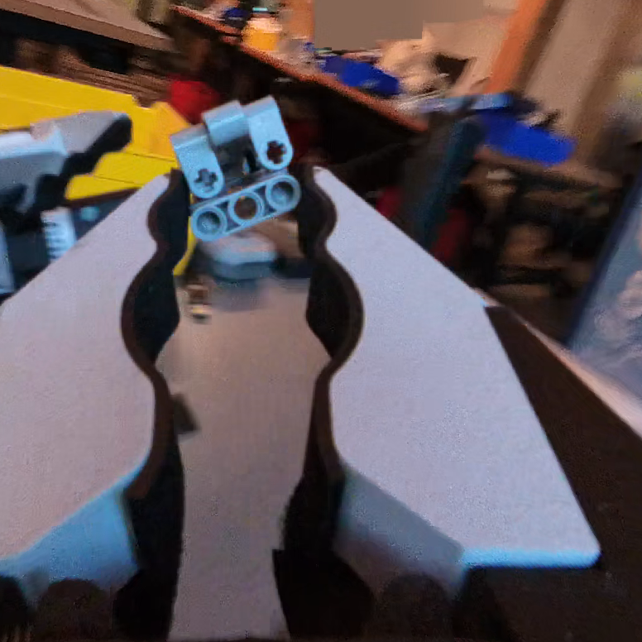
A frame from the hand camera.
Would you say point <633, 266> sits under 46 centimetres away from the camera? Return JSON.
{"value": true}
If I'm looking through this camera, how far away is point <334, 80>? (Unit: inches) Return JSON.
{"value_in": 112}
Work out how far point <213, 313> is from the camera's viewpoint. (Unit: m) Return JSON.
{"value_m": 0.50}
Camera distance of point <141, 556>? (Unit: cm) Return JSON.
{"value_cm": 8}
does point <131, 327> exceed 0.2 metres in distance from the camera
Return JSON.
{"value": false}
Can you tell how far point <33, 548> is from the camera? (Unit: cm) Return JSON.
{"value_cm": 7}
